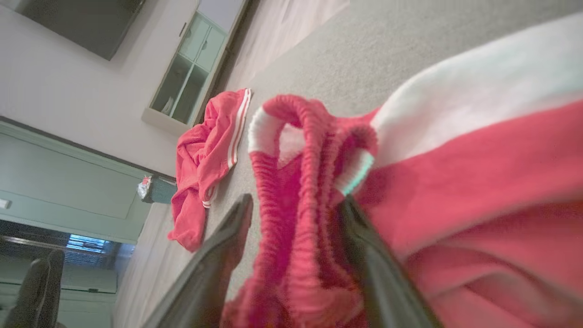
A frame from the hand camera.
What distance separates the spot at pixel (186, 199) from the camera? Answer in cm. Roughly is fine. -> 34 cm
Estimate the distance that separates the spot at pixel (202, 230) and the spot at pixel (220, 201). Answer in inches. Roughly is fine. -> 2 in
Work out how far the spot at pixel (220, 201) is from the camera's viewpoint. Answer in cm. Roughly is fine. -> 30 cm
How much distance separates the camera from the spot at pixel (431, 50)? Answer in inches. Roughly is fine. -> 5 in
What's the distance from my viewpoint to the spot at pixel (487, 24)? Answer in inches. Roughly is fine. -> 4 in
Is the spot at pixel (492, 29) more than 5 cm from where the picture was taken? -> Yes
